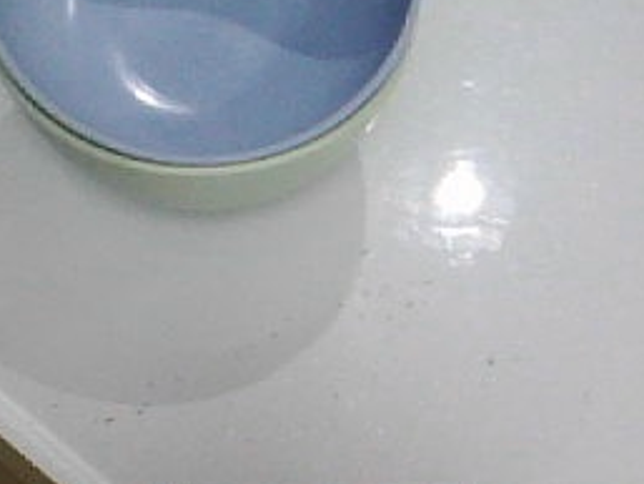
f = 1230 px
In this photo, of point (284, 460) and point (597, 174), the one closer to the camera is point (284, 460).
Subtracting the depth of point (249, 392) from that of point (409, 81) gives 7 cm.
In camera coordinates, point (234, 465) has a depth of 37 cm.
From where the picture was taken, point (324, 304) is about 40 cm away.
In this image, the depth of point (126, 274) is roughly 40 cm.
